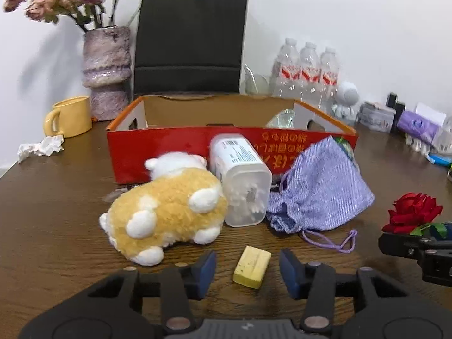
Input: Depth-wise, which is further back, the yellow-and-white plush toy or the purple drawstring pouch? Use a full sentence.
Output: Between the yellow-and-white plush toy and the purple drawstring pouch, the greater distance from the camera belongs to the purple drawstring pouch.
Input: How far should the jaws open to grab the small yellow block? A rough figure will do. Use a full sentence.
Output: Width-wise, the small yellow block comes in at 22 millimeters.
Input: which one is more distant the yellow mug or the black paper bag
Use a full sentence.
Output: Between the yellow mug and the black paper bag, the one lying at greater depth is the black paper bag.
